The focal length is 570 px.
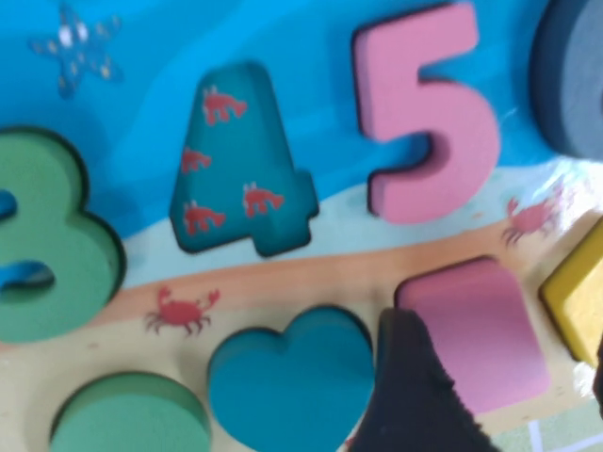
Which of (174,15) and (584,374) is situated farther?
(584,374)

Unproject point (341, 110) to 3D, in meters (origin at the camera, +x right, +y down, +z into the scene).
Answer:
(0.008, -0.025, 0.118)

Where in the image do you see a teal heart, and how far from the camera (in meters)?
[287,378], 0.123 meters

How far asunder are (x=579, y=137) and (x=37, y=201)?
108 millimetres

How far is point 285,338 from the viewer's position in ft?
0.411

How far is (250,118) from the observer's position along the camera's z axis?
0.119 m

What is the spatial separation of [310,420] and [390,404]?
0.055 m

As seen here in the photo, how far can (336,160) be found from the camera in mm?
120

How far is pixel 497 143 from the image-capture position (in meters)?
0.117

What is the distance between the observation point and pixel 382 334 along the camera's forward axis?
0.340 ft

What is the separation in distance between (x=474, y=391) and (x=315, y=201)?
5.6cm

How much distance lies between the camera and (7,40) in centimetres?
10.6

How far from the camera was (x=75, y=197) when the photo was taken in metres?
0.111

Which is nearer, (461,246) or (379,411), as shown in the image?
(379,411)

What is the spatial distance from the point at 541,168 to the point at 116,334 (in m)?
0.099

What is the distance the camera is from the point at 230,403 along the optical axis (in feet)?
0.405

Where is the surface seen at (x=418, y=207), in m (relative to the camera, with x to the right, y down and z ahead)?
(0.024, -0.005, 0.118)
